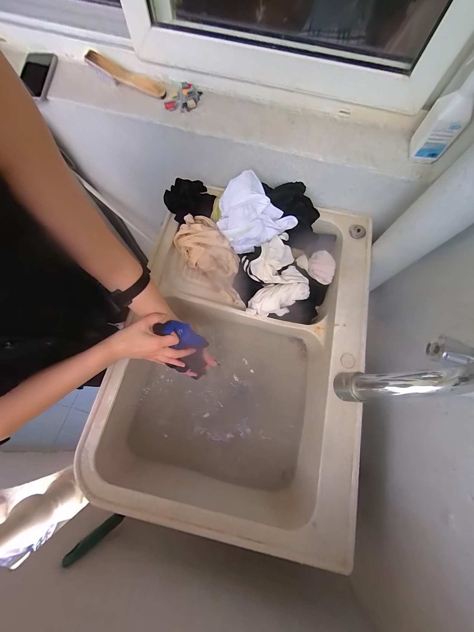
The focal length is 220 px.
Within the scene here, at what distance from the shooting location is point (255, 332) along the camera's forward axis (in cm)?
73.8

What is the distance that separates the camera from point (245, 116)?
57.1cm

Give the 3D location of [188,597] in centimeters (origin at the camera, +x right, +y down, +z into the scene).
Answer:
(-8.7, 50.3, 39.2)

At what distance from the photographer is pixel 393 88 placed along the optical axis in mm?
484

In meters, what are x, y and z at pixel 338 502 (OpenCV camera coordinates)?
(0.203, 0.374, 0.440)

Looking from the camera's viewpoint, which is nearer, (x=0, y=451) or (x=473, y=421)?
(x=473, y=421)

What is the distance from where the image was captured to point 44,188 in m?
0.22

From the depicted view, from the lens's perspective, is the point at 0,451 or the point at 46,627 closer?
the point at 46,627

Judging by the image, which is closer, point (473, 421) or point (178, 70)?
point (473, 421)

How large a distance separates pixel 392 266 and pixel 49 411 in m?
1.63

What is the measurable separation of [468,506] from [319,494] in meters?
0.23

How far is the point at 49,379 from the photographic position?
34.5cm

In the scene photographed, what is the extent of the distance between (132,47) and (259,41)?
30.8 centimetres

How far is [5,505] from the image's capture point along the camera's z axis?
2.235 ft

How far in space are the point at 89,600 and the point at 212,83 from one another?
1.07m

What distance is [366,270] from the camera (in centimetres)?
59.9

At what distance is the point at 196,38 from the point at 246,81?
0.13 meters

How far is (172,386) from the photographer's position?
0.65 metres

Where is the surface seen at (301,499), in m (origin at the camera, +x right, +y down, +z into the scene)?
(0.164, 0.464, 0.556)

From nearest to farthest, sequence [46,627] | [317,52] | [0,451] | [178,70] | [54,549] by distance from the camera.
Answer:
[46,627]
[54,549]
[317,52]
[178,70]
[0,451]

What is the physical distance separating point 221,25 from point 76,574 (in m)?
1.11

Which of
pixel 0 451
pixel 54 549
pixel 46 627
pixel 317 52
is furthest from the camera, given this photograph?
pixel 0 451

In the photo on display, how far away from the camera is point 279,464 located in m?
0.63
